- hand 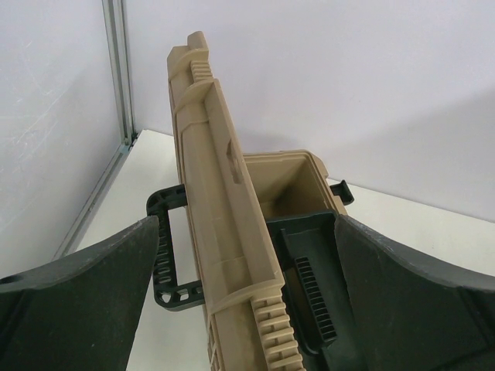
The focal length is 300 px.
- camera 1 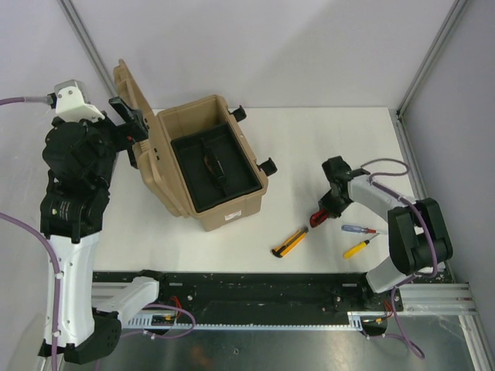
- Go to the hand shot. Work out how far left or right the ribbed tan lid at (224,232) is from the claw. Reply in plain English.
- Taken left-right from the claw, the ribbed tan lid at (224,232) is located 17 millimetres to the left.
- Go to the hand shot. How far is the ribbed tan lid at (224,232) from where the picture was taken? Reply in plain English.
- The distance between the lens and the ribbed tan lid at (224,232) is 224 millimetres.
